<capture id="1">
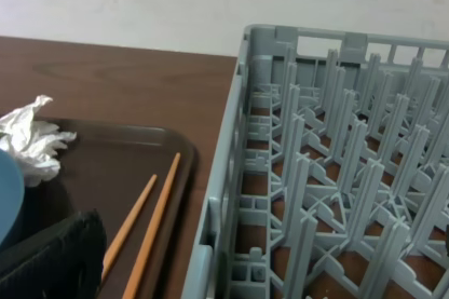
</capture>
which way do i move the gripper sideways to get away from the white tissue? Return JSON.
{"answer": "right"}
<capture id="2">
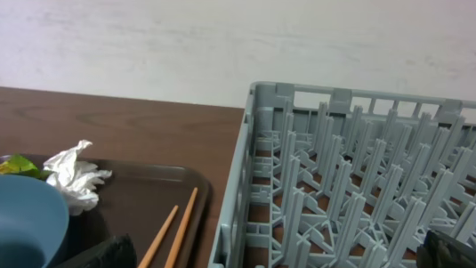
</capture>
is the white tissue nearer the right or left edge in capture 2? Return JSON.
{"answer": "left"}
